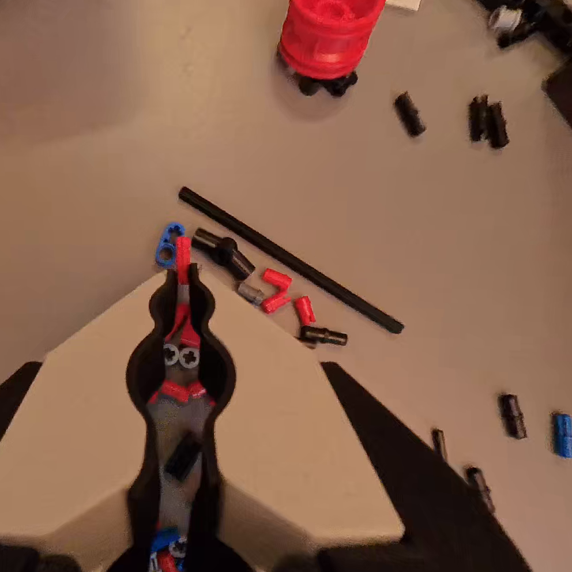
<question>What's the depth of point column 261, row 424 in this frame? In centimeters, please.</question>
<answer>About 8.0 cm from the camera.</answer>
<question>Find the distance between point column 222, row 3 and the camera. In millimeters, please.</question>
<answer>180 mm or so.</answer>
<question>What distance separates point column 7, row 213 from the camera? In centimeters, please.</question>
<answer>Its depth is about 14.8 cm.</answer>
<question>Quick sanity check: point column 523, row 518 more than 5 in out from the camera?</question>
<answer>yes</answer>
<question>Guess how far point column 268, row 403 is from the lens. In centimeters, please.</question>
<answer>Approximately 8.5 cm.</answer>
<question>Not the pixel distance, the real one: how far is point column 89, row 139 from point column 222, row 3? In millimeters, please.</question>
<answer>Estimated: 72 mm.</answer>
